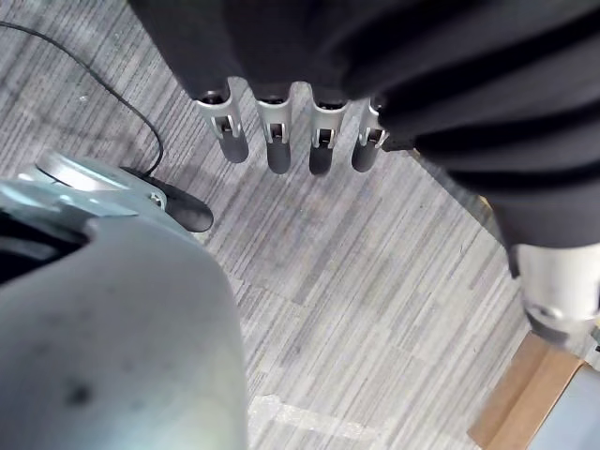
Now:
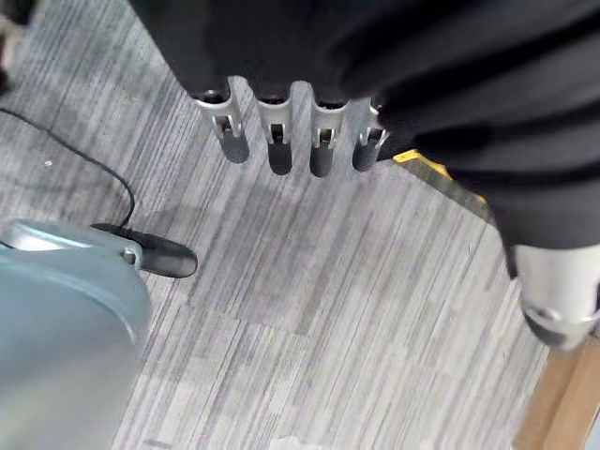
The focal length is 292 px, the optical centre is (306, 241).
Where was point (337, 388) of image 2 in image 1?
[322, 357]
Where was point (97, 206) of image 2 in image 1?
[125, 150]
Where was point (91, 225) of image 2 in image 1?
[119, 166]
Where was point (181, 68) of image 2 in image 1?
on the gripper
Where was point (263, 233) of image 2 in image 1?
[278, 202]
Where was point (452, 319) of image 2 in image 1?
[434, 310]
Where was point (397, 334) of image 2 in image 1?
[384, 316]
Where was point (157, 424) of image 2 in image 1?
hidden
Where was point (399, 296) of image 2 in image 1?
[392, 282]
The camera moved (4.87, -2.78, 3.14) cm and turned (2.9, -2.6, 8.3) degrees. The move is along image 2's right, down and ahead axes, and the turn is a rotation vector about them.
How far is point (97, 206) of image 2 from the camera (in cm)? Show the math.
Same point in image 1: (125, 150)
Lens distortion: small
Corrected for the turn = (125, 150) rotated by (-2.9, 2.6, -8.3) degrees = (135, 193)
Parallax in x = 135 - 97 = 38 px
Pixels from centre = 135 - 306 = -171 px
Depth = (focal length × move right - pixels from centre × move ahead) / parallax = (292 × 4.87 - (-171) × 3.14) / 38 = (1422.04 - (-536.94)) / 38 = 1958.98 / 38 = 51.6 cm
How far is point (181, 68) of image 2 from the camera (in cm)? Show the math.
Same point in image 1: it moves with the camera, so can't triangulate
Depth ≈ 8.4 cm
